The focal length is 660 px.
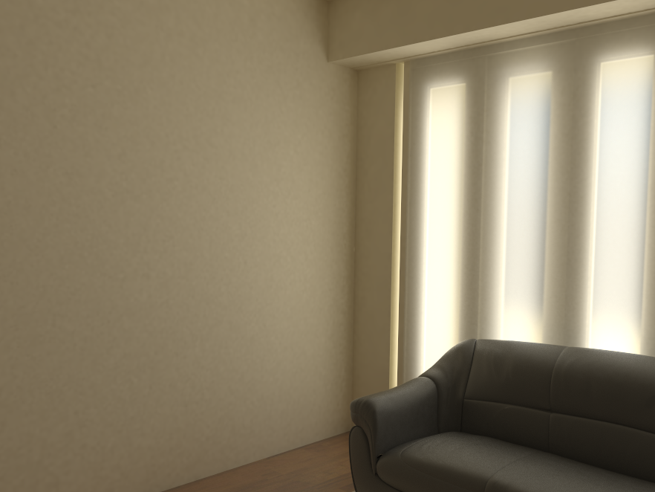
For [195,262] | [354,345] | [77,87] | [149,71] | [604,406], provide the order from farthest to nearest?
[354,345] > [195,262] > [149,71] > [77,87] > [604,406]

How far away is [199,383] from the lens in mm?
3858

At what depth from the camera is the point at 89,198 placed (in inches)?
132

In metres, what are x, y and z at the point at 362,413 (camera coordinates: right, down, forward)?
(0.18, 0.84, 3.29)

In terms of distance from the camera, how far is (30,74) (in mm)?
3127

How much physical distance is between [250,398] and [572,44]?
2.79 m

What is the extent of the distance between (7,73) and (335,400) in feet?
9.55

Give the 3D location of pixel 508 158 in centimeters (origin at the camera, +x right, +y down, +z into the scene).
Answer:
(105, -51, 383)

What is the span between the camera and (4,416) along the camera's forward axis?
10.2 ft

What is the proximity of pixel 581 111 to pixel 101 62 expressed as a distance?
251cm

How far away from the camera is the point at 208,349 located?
3.89 meters

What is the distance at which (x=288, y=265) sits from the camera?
431cm

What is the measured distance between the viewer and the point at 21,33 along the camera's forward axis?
3092 mm

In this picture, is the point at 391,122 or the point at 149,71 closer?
the point at 149,71

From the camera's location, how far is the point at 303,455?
428 cm

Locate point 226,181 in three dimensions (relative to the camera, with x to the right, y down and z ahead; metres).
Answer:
(-0.60, -0.38, 3.93)

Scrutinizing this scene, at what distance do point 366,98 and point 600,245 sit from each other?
6.41 ft

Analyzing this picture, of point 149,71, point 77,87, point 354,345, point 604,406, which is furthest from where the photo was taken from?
point 354,345

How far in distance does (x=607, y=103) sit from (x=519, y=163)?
22.5 inches

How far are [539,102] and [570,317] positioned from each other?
1.21 m

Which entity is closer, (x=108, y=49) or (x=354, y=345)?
(x=108, y=49)

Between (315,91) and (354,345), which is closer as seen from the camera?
(315,91)

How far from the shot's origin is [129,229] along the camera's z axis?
11.5 feet
